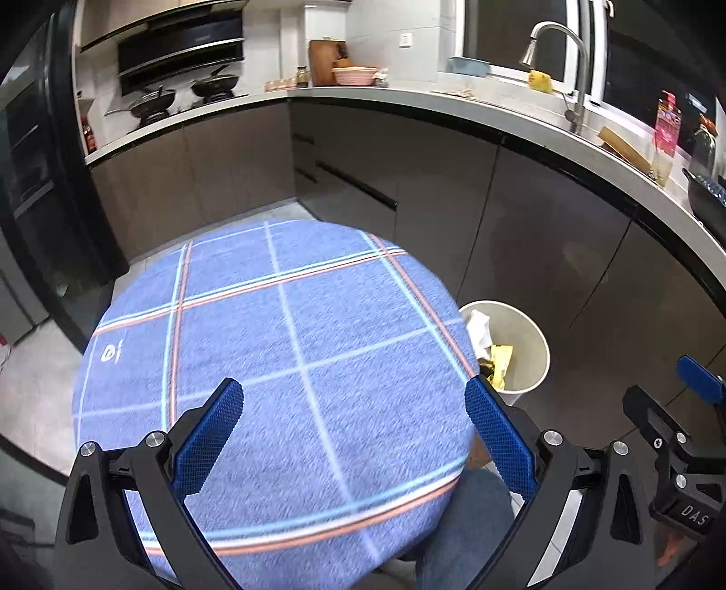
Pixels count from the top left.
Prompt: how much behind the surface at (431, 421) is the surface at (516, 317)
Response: 23.4 cm

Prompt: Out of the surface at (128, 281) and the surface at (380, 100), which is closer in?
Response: The surface at (380, 100)

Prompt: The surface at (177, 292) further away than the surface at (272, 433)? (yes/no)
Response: Yes

